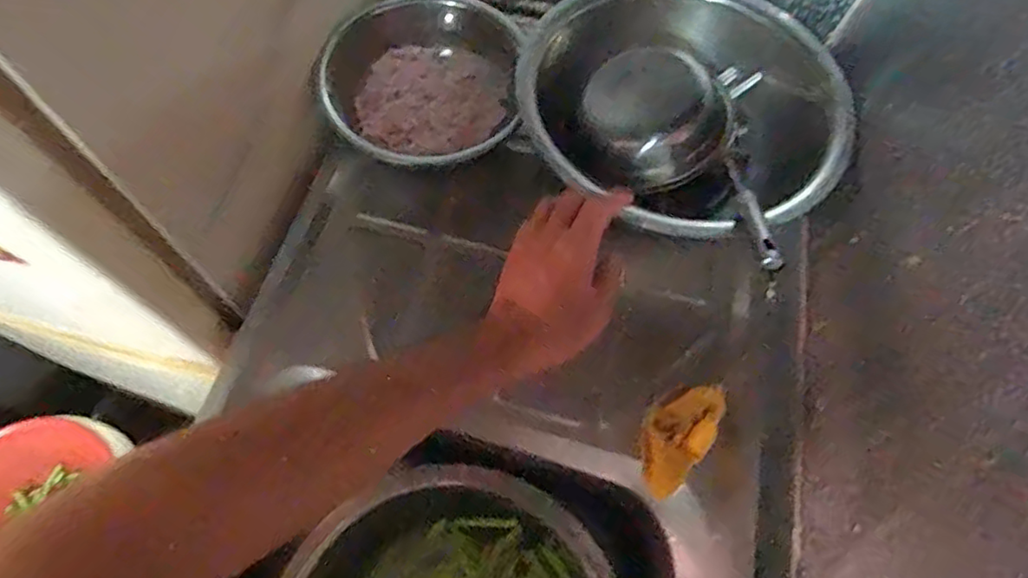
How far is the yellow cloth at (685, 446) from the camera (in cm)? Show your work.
Edge pixels: (722, 387), (644, 485)
Actual size ≈ 11.1 cm
Apparent size = √((722 − 644)² + (485 − 387)²) = 125 px
Focal length ≈ 590 px
Distance from the camera = focal length × actual size / apparent size = 590 × 11.1 / 125 = 52.4 cm
